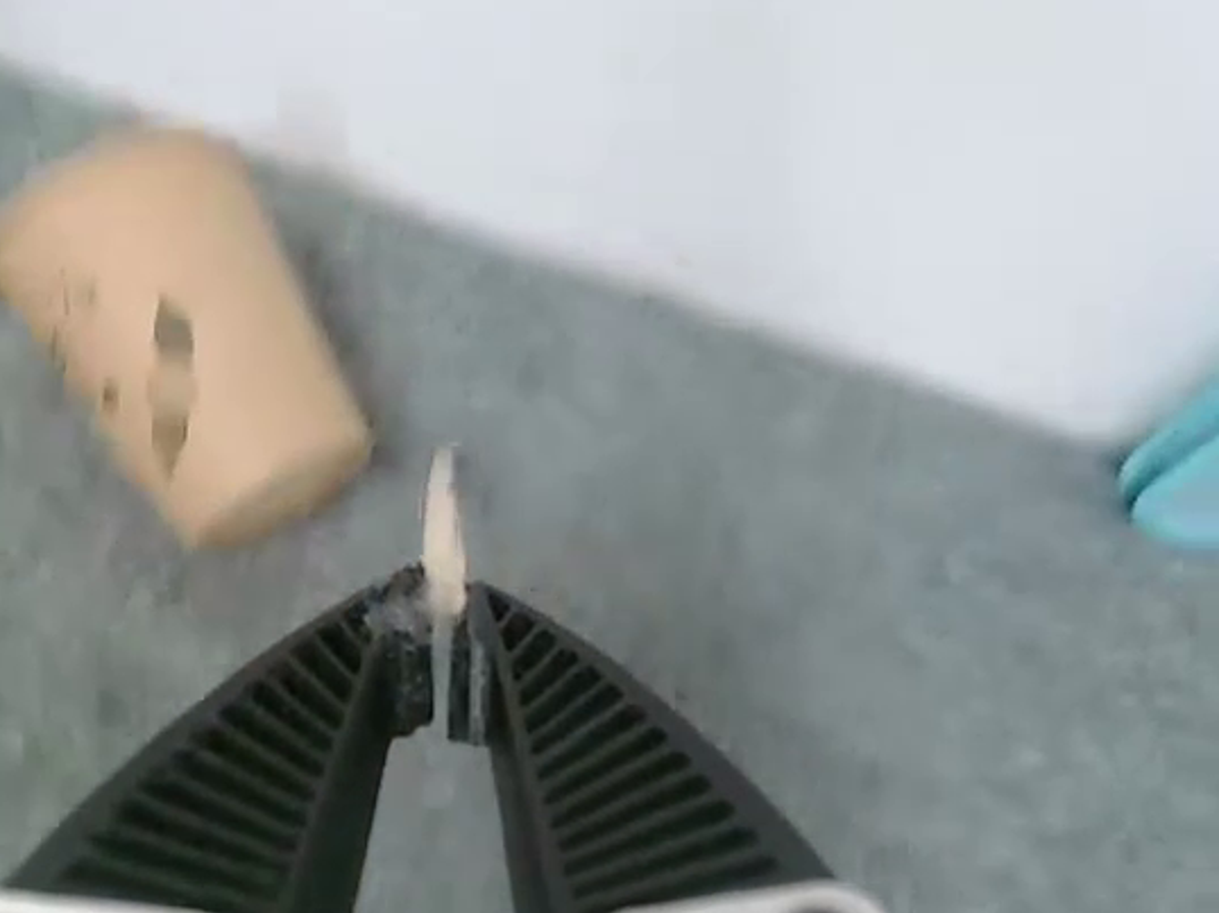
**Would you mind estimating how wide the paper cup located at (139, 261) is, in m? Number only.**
0.059

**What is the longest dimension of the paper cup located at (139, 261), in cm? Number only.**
10.4

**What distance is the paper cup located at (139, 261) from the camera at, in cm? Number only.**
23.8

